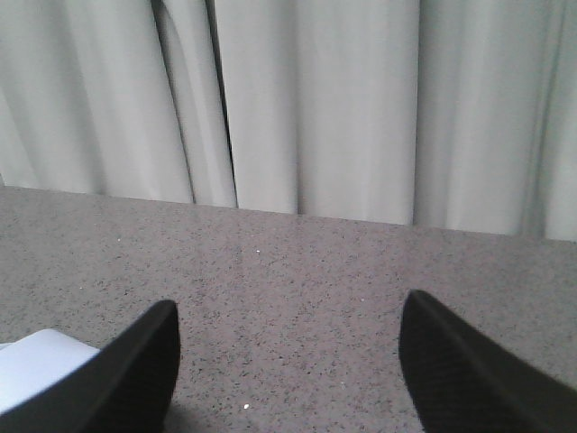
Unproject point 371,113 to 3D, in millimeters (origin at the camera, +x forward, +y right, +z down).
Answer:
(563, 102, -119)

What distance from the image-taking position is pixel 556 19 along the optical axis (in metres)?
0.487

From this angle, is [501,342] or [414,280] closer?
[501,342]

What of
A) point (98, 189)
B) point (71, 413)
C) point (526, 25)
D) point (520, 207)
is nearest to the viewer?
point (71, 413)

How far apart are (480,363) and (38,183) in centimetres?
83.5

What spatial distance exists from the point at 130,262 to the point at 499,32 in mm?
510

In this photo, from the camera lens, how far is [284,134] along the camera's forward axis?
613 millimetres

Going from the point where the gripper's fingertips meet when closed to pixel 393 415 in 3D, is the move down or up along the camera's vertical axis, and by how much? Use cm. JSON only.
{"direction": "down", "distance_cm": 13.3}

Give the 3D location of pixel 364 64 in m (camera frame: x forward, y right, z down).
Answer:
(0.547, 0.090, -0.176)

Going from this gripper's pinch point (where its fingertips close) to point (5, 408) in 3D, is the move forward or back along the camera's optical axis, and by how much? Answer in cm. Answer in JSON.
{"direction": "forward", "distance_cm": 14.4}

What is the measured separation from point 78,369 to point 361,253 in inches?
19.39

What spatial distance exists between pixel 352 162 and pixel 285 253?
0.160m

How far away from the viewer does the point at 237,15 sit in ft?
1.807

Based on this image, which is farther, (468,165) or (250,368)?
(468,165)

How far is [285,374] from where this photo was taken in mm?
392

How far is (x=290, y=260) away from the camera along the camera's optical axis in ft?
1.805

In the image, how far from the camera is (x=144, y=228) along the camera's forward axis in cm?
63.4

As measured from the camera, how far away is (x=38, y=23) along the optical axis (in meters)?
0.636

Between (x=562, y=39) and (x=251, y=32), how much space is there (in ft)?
1.179

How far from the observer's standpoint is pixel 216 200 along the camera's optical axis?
0.687 meters

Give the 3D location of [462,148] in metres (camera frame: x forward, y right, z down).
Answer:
(0.557, 0.214, -0.074)

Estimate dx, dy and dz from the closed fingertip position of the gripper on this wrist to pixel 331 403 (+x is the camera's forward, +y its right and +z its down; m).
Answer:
(0.247, 0.032, 0.129)

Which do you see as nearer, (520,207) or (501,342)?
(501,342)

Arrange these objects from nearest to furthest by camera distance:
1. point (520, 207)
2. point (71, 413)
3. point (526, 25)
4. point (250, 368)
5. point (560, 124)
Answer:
point (71, 413), point (250, 368), point (526, 25), point (560, 124), point (520, 207)

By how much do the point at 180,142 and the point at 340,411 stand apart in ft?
1.519

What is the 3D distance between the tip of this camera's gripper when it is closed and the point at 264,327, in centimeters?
34.2

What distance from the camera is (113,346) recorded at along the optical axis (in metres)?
0.089
